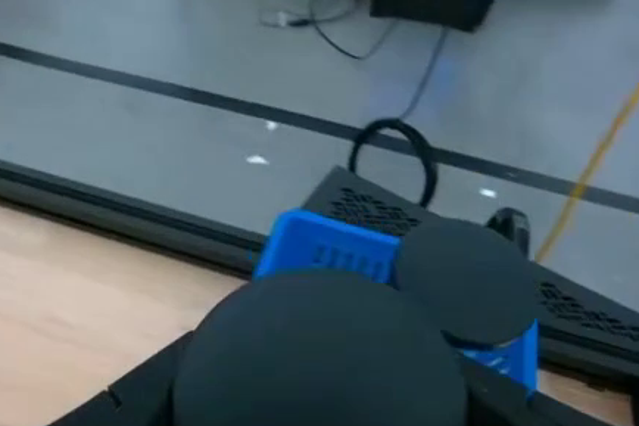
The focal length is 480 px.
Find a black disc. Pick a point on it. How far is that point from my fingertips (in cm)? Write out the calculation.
Where the fingertips would meet: at (300, 349), depth ≈ 10.9 cm
Black disc: at (463, 270), depth ≈ 15.1 cm
Forward = object depth - fingertip depth = 15.1 - 10.9 = 4.2 cm
Right of the fingertips ≈ 5.6 cm
Down from the fingertips ≈ -1.8 cm
Straight-line distance = √(forward² + right² + down²) = √(4.2² + 5.6² + (-1.8)²) = 7.2 cm
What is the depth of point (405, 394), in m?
0.071
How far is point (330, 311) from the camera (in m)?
0.076
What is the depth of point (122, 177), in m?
1.481
